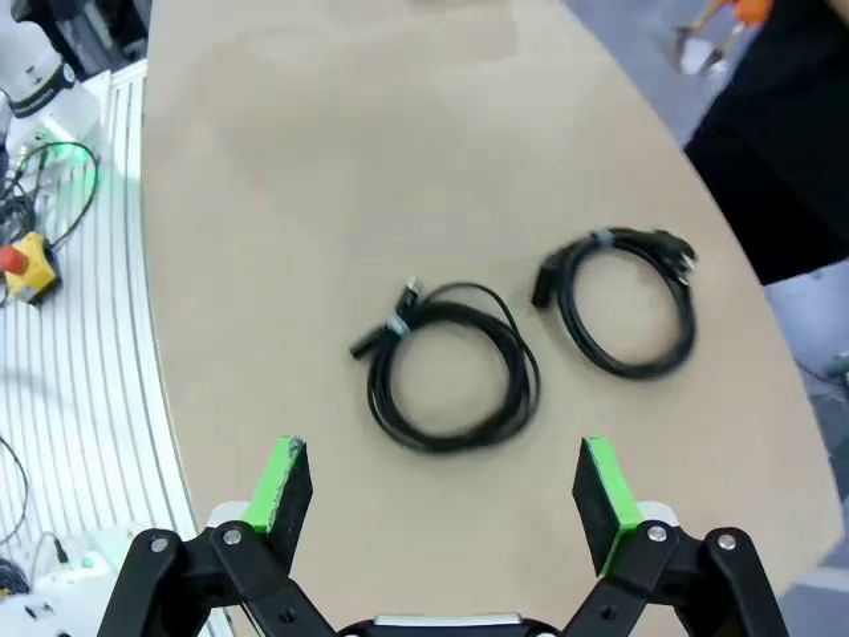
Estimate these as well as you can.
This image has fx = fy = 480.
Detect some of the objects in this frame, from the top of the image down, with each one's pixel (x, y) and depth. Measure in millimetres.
coiled black cable: [669, 254], 411 mm
coiled black cable: [410, 313], 399 mm

